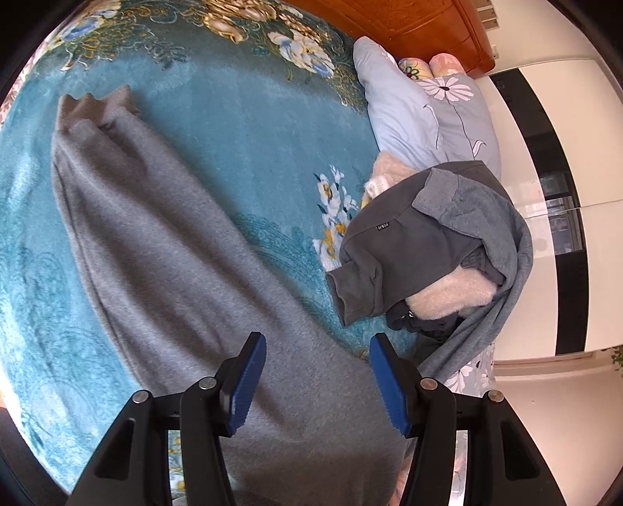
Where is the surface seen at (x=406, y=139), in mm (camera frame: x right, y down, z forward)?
(216, -311, 463)

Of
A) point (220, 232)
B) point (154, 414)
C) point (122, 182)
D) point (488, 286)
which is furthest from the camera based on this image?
point (488, 286)

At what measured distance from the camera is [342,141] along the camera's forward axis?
1.332ft

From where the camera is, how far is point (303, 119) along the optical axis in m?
0.349

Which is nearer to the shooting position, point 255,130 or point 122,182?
point 122,182

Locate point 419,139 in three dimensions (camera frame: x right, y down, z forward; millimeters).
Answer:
(251, -318, 461)

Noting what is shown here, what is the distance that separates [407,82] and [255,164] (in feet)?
1.588

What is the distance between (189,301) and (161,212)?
8.5 cm

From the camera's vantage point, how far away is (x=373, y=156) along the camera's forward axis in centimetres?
47.2

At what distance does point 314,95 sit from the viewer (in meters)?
0.377

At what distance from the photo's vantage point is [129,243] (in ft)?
0.521

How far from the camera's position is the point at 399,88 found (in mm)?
423

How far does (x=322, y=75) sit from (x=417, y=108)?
23.4 cm

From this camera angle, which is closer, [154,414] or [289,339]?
[154,414]

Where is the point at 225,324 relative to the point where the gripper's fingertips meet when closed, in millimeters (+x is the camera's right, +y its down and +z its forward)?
(-83, 13, 84)

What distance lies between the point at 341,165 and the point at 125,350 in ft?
1.341

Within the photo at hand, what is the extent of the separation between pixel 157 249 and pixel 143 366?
10.2 centimetres

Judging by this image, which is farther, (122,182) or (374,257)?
(374,257)

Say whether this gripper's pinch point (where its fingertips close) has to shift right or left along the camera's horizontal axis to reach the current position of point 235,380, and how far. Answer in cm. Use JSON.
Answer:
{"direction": "left", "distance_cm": 2.7}

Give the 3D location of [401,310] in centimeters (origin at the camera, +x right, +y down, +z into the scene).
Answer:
(14.2, 5.8, 36.6)

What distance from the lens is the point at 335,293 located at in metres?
0.327

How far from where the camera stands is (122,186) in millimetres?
152

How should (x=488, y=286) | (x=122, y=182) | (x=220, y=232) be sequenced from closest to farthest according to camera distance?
(x=122, y=182), (x=220, y=232), (x=488, y=286)

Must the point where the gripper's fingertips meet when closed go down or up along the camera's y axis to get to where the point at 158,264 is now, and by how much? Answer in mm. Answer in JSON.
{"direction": "up", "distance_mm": 43}

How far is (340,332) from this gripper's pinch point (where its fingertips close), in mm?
213

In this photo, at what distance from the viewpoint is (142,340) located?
0.157m

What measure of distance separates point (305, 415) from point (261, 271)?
0.578 feet
